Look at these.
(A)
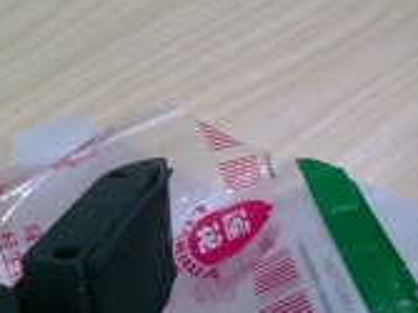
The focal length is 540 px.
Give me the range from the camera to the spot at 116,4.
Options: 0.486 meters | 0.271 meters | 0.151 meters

0.271 meters

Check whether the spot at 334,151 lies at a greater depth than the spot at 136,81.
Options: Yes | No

No

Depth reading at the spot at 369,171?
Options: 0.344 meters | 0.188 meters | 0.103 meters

0.188 meters

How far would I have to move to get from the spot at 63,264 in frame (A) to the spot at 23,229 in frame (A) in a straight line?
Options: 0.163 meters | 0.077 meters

0.077 meters

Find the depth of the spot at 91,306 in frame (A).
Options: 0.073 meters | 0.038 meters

0.073 meters

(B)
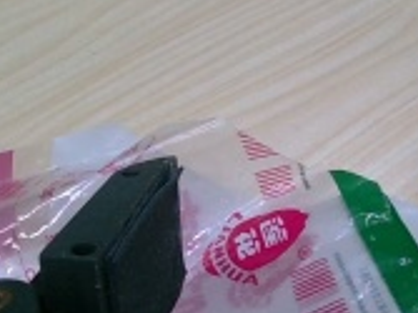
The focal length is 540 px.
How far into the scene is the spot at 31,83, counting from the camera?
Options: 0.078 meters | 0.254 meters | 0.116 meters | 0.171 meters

0.254 meters

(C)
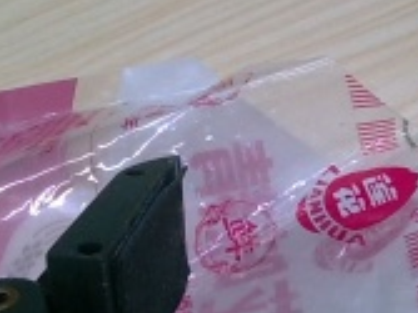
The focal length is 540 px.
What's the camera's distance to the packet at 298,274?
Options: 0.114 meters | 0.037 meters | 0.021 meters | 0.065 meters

0.114 meters

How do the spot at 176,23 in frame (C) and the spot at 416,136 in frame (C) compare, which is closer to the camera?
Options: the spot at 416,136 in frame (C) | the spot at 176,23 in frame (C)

the spot at 416,136 in frame (C)

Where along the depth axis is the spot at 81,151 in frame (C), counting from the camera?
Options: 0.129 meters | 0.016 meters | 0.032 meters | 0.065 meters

0.129 meters

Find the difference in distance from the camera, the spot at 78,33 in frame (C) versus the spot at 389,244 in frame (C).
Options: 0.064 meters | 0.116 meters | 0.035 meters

0.116 meters

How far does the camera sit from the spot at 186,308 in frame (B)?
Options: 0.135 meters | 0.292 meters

0.135 meters

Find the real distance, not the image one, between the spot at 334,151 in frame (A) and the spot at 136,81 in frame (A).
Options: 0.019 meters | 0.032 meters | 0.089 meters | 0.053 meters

0.089 meters

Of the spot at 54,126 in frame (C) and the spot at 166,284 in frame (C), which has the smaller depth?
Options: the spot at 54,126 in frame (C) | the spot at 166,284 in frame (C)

the spot at 166,284 in frame (C)

